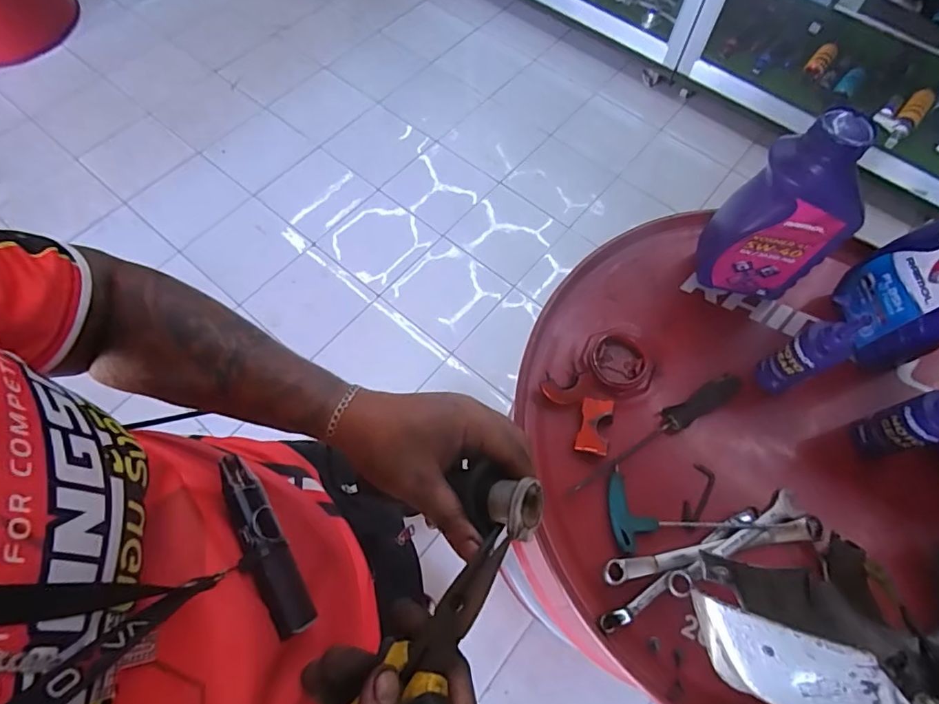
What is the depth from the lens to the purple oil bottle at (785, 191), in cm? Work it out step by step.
Edge pixels: (861, 113), (709, 290)
Actual span parallel to the image plane ≈ 23.9 cm
Span in the image = √((861 − 709)² + (290 − 113)²) = 233 px
Focal length ≈ 510 px
Distance from the camera = focal length × actual span ÷ span in the image = 510 × 23.9 ÷ 233 = 52.3 cm
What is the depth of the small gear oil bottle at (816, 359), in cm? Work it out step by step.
Edge pixels: (755, 379), (864, 326)
Actual span parallel to the image plane ≈ 12.2 cm
Span in the image = √((864 − 755)² + (379 − 326)²) = 121 px
Distance from the camera = focal length × actual span ÷ span in the image = 510 × 12.2 ÷ 121 = 51.4 cm
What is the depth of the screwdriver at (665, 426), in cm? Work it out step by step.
Edge pixels: (568, 491), (741, 388)
Actual span parallel to the image plane ≈ 21.1 cm
Span in the image = √((741 − 568)² + (491 − 388)²) = 201 px
Distance from the camera = focal length × actual span ÷ span in the image = 510 × 21.1 ÷ 201 = 53.5 cm
